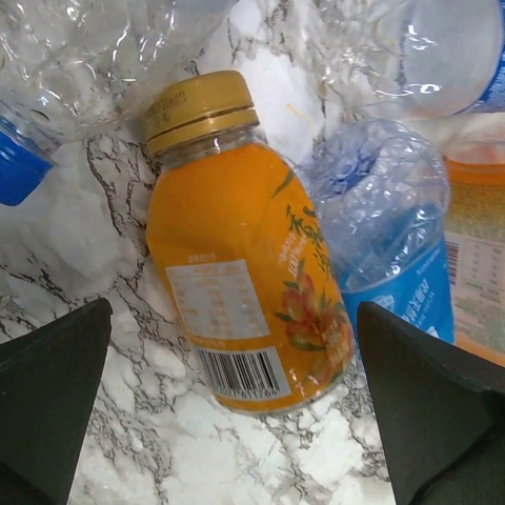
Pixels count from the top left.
the bottle at column 238, row 244 est. width: 0.061 metres
the bottle at column 238, row 244 overall length: 0.112 metres
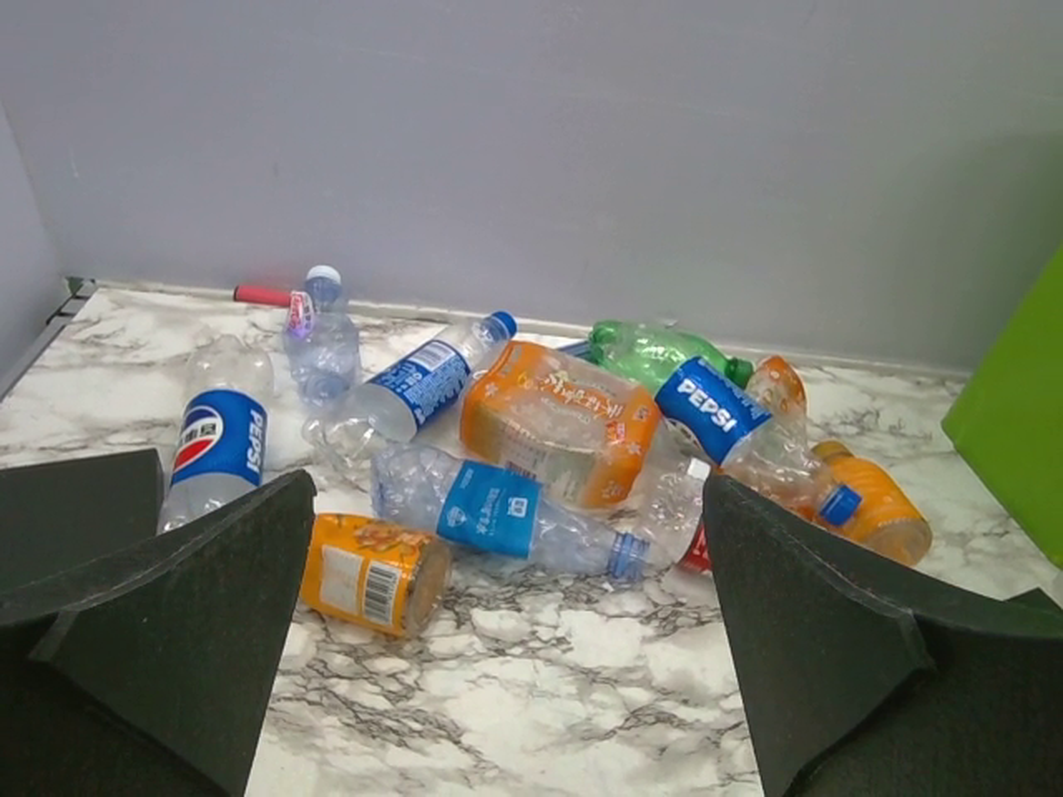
the blue label at column 489, row 507 est. width: 0.059 metres
